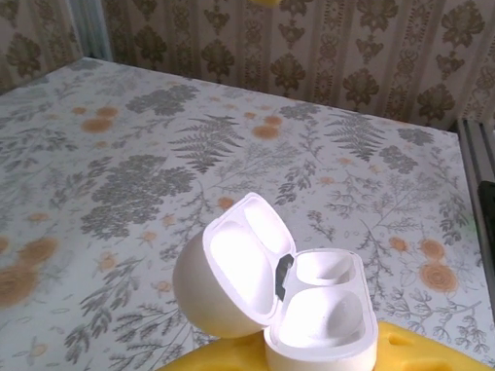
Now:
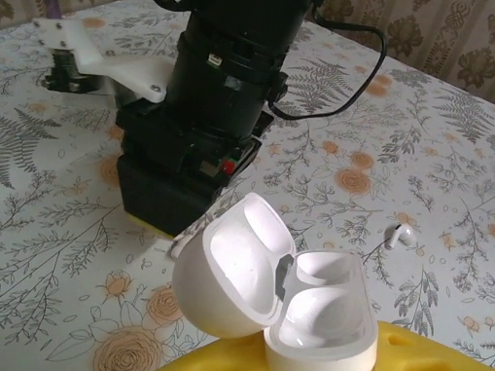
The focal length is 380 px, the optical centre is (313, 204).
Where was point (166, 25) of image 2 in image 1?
[42, 117]
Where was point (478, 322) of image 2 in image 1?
hidden
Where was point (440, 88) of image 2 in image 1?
[329, 114]
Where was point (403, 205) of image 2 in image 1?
[304, 243]
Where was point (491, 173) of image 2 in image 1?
[387, 187]
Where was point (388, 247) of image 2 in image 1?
hidden
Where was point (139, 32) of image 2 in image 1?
[11, 132]
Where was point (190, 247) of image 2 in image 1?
on the gripper
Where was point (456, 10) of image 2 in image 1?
[326, 41]
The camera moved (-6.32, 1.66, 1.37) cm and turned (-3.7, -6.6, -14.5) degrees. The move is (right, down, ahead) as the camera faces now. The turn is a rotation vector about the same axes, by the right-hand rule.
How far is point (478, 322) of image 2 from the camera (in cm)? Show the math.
In image 1: hidden, so can't triangulate
Depth ≈ 31.6 cm
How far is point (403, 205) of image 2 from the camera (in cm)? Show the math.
In image 1: (304, 243)
Lens distortion: small
Without the rotation = (304, 243) rotated by (3.7, 6.6, 14.5) degrees = (341, 221)
Parallax in x = 341 - 403 = -62 px
Pixels from centre = 341 - 313 = 28 px
Depth = (focal length * move right - pixels from centre * move ahead) / parallax = (380 * (-6.32) - 28 * 1.37) / (-62) = (-2401.6 - 38.36) / (-62) = -2439.96 / (-62) = 39.4 cm
